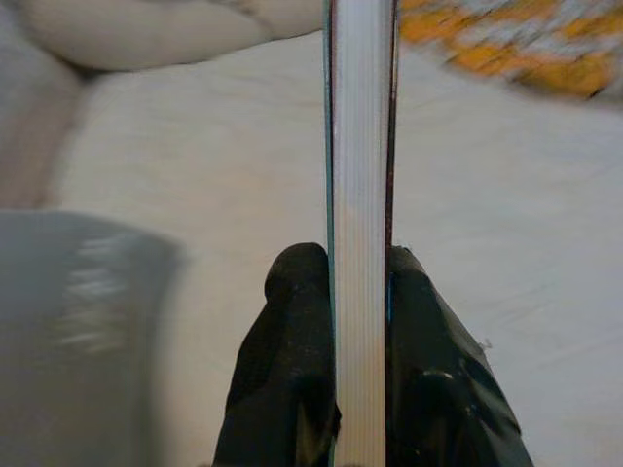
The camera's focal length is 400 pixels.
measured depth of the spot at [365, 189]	7.1 centimetres
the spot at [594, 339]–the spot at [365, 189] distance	32.5 centimetres
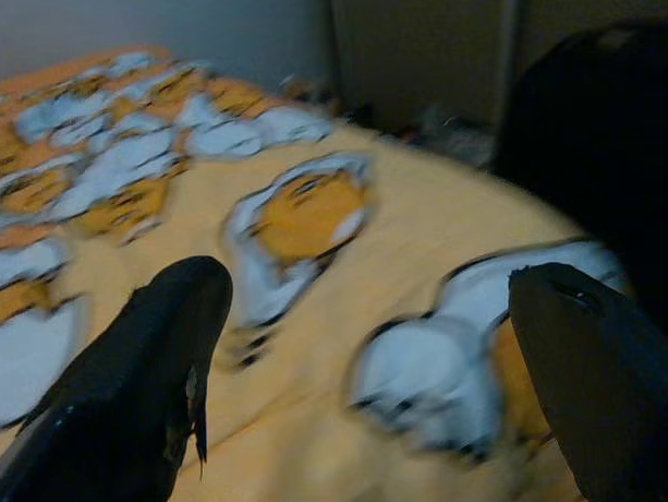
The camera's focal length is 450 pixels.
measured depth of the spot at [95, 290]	39.0 centimetres
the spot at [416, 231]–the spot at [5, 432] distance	32.6 centimetres
